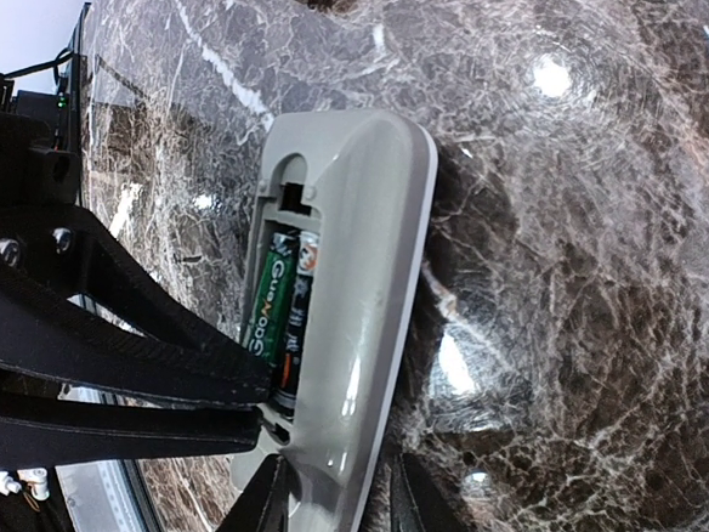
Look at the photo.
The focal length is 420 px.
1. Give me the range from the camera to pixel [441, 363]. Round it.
Pixel [441, 363] sits about 4 in away.
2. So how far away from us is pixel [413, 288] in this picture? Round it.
Its depth is about 3 in.
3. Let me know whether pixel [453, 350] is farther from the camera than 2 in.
Yes
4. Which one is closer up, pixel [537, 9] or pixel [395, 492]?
pixel [537, 9]
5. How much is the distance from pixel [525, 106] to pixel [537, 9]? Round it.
About 1 in.
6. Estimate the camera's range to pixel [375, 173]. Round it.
Roughly 3 in.
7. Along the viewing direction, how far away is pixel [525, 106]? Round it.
Depth: 3 in.
